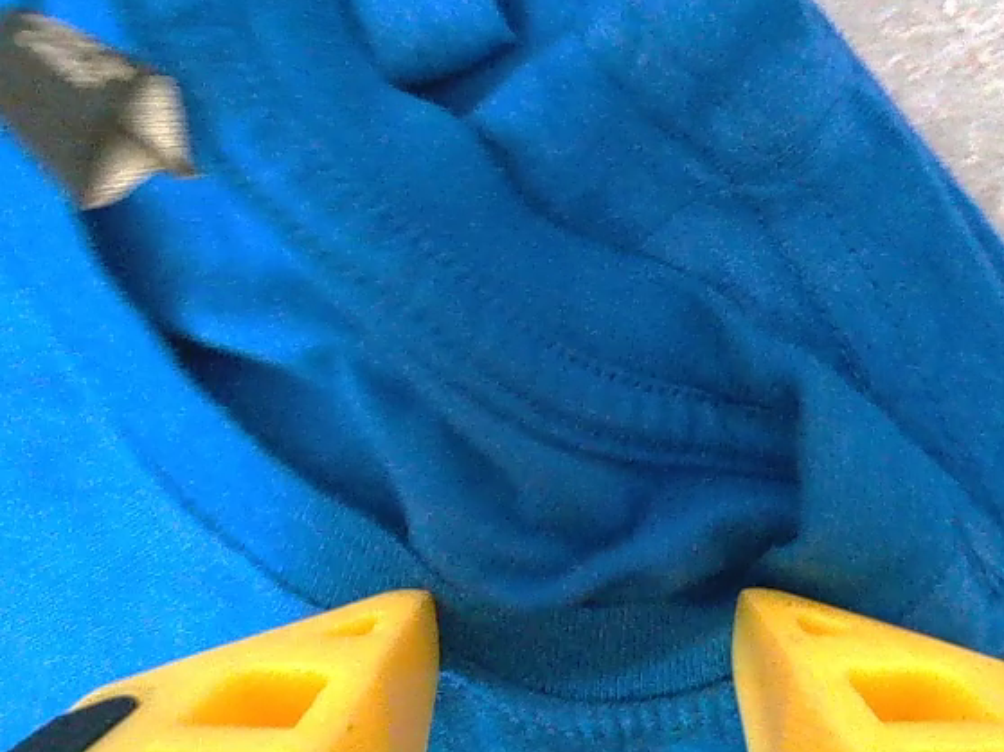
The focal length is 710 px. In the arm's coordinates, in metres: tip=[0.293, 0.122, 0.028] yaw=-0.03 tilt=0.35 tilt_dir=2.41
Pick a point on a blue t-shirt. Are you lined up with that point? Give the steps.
Blue t-shirt: at (569, 308)
Going straight down, the gripper lands at: (585, 622)
Offset right in the picture ≈ -0.002 m
Offset up in the picture ≈ 0.042 m
Picture right, in the arm's axes = (cos(yaw), sin(yaw)) = (cos(-0.03), sin(-0.03)) = (1.000, -0.030)
Picture up, in the arm's axes = (-sin(yaw), cos(yaw)) = (0.030, 1.000)
Move = offset right × picture right + offset up × picture up = -0.002 × (1.000, -0.030) + 0.042 × (0.030, 1.000) = (-0.001, 0.042) m
Goal = tip + move = (0.293, 0.122) + (-0.001, 0.042) = (0.292, 0.164) m
Distance to move = √((-0.001)² + 0.042²) = 0.042 m
Lined up (within 0.02 m)? 0.042 ≥ 0.02, so no
